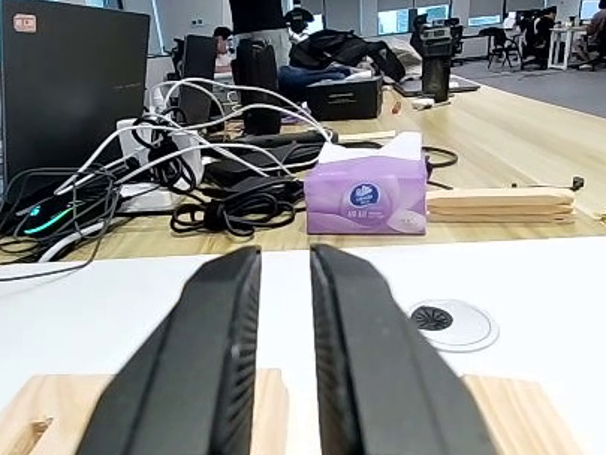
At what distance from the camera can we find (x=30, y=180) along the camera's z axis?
544mm

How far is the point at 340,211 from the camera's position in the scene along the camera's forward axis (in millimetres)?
461

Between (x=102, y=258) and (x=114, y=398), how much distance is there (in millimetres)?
438

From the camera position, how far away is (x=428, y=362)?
0.210 ft

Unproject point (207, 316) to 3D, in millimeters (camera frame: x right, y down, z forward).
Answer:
(-15, 14, 70)

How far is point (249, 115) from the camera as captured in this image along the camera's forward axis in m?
1.02

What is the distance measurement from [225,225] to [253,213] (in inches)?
1.78

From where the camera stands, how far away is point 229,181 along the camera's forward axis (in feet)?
2.10

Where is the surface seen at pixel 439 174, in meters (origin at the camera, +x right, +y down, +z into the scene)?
(0.189, -0.074, 0.640)

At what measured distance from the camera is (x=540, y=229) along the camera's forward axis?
1.458 ft

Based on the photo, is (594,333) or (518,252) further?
(518,252)

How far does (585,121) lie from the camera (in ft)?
2.83

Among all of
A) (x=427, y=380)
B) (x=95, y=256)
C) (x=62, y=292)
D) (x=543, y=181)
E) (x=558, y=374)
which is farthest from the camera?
(x=543, y=181)

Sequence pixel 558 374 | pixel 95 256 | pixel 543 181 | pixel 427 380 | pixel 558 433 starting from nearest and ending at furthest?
pixel 427 380, pixel 558 433, pixel 558 374, pixel 95 256, pixel 543 181

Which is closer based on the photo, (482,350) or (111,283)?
(482,350)

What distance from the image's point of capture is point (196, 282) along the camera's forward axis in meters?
0.08

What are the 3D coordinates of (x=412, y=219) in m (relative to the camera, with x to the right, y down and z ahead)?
(0.107, -0.008, 0.450)

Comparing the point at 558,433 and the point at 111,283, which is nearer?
the point at 558,433

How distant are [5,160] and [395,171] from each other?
1.446ft

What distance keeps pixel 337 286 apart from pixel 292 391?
7.67 inches

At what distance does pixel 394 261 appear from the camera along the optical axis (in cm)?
38.9

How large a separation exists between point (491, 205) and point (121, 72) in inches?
22.57

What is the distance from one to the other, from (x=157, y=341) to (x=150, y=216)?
1.710 ft
